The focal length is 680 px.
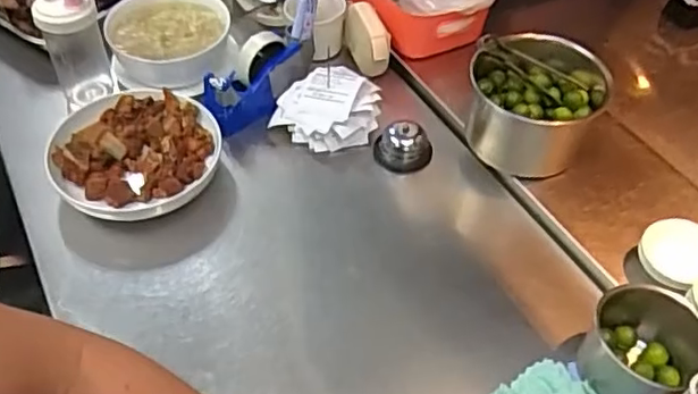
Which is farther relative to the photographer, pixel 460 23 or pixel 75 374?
pixel 460 23

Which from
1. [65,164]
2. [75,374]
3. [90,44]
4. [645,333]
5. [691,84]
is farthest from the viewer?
[691,84]

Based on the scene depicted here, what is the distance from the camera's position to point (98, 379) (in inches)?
15.67

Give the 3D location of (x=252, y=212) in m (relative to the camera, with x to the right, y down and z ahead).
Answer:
(-0.128, 0.021, 0.896)

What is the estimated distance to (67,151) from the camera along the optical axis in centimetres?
87.1

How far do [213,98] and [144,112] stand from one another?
0.10 meters

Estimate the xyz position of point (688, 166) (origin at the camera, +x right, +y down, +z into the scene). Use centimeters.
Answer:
(46.8, -4.2, 96.1)

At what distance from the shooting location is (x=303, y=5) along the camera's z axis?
1.00 m

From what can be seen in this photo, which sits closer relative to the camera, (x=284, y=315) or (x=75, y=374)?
(x=75, y=374)

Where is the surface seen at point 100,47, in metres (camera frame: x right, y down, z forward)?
(-0.369, -0.223, 0.996)

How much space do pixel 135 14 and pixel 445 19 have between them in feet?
1.56

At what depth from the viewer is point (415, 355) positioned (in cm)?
78.4

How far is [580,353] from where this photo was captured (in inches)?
29.59

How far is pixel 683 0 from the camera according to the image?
115.2cm

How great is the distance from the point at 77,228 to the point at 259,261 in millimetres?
246

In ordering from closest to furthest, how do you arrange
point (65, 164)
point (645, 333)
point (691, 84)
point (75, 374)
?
point (75, 374), point (645, 333), point (65, 164), point (691, 84)

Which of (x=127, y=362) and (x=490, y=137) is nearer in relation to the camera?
(x=127, y=362)

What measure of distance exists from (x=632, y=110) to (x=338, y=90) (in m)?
0.45

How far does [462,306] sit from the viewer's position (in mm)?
844

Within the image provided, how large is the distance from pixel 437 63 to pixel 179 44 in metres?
0.41

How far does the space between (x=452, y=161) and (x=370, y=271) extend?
0.768ft

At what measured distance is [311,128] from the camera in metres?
0.95

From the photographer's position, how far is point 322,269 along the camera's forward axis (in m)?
0.86
